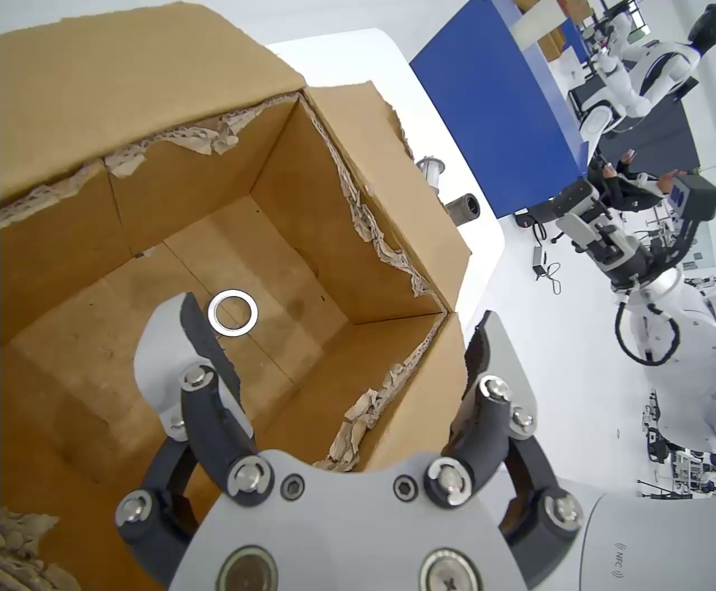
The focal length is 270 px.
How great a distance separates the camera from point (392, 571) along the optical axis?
4.6cm

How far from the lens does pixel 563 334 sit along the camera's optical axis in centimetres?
261.3

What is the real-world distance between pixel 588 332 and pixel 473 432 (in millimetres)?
4079

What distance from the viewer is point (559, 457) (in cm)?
218.0

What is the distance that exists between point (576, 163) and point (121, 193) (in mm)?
1073

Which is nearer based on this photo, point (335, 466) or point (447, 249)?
point (335, 466)

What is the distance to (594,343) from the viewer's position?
309.2 cm

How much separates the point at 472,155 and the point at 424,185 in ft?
2.622

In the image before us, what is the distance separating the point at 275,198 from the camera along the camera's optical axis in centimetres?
30.1

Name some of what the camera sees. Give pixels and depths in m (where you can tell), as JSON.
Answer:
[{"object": "open cardboard box", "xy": [363, 224], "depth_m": 0.240}, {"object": "white ring", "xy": [233, 314]}]

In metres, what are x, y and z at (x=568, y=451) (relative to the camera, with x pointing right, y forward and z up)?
(2.008, 2.295, -1.364)

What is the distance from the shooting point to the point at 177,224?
25.6cm

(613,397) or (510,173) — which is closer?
(510,173)

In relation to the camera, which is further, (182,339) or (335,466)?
(335,466)

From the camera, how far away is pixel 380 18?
1.769m

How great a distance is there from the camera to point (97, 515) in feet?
0.523

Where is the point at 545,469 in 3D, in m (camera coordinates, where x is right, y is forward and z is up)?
(0.056, 0.072, -0.048)

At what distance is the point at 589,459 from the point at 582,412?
0.504 meters
